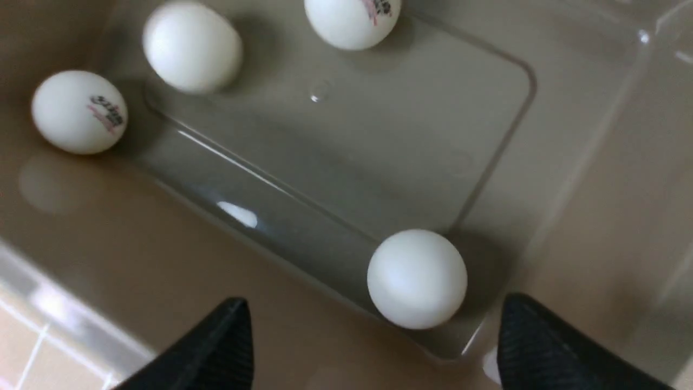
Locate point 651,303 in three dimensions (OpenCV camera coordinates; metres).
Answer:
(0.079, 0.027, 0.132)

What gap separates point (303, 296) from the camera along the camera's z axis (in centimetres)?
21.9

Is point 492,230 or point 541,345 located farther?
point 492,230

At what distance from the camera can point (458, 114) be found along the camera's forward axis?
21.9 cm

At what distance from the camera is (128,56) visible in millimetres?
259

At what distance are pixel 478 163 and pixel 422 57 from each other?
0.055 meters

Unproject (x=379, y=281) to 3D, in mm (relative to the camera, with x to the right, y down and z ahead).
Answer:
(9, 30, 190)

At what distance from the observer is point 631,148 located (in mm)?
188

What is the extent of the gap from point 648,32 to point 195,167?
212mm

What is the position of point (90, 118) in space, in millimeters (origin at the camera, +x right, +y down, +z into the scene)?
(-122, -39, 226)

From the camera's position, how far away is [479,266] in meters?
0.215

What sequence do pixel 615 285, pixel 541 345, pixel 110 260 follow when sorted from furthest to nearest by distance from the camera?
pixel 110 260 → pixel 615 285 → pixel 541 345

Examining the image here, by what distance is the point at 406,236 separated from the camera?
19.3 cm

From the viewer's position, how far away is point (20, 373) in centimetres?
27.6

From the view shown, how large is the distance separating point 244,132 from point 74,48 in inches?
3.95

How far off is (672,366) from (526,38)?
14.5 cm

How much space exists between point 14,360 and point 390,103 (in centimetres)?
25.4

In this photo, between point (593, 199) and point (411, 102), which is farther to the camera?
point (411, 102)

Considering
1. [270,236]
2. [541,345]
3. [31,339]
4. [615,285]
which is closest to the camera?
[541,345]

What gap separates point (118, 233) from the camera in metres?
0.200

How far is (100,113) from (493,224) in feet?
0.609

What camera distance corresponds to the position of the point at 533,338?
0.315ft

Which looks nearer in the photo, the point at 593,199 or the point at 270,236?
the point at 593,199
